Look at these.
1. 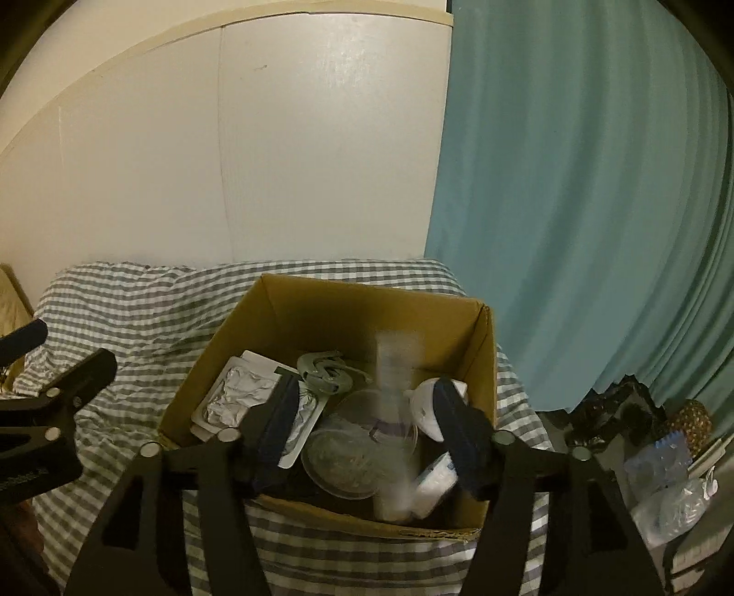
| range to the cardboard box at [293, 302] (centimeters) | 28.3 |
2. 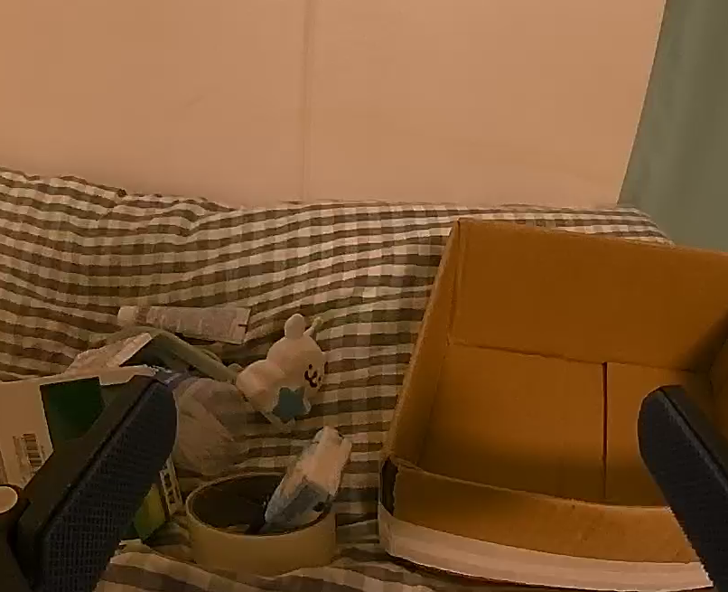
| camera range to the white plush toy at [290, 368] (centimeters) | 33.7 |
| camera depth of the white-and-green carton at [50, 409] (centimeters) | 23.2 |
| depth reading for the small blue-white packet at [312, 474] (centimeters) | 24.4 |
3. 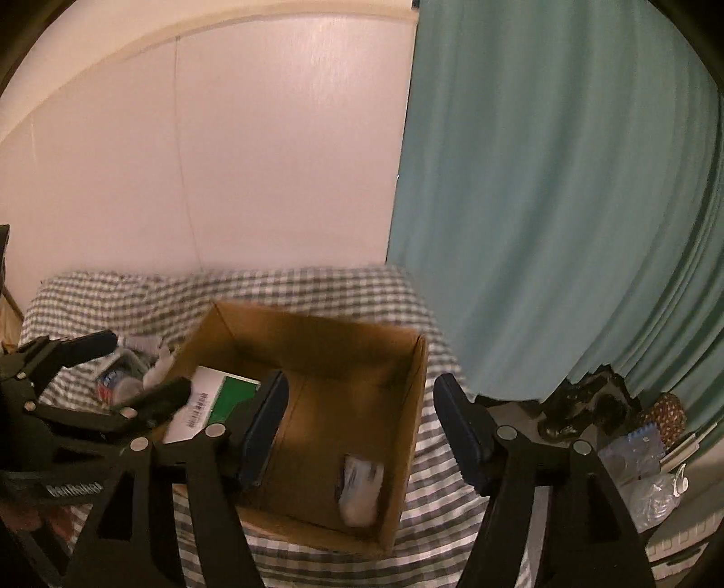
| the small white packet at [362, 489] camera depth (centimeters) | 20.6 |
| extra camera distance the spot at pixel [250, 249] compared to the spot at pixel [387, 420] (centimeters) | 12.9 |
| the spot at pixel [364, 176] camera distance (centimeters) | 34.7 |
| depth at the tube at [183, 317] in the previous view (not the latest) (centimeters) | 40.4 |
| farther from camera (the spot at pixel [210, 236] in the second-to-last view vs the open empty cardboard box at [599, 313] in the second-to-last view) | spot at pixel [210, 236] in the second-to-last view |
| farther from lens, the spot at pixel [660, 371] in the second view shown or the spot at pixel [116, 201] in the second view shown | spot at pixel [116, 201] in the second view shown |
